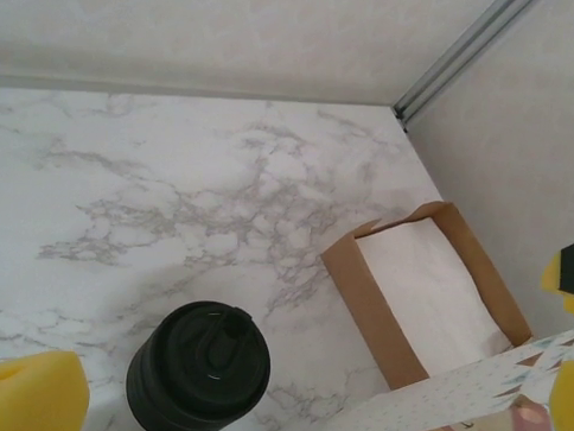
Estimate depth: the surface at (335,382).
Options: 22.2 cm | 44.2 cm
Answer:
44.2 cm
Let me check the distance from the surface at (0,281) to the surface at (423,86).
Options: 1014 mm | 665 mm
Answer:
665 mm
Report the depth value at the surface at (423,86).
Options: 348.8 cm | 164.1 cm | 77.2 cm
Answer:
77.2 cm
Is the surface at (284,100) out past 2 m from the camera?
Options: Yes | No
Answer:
No
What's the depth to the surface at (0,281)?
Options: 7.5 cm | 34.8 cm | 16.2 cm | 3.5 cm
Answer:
34.8 cm
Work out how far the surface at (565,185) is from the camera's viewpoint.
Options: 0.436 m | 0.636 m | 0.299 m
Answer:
0.636 m
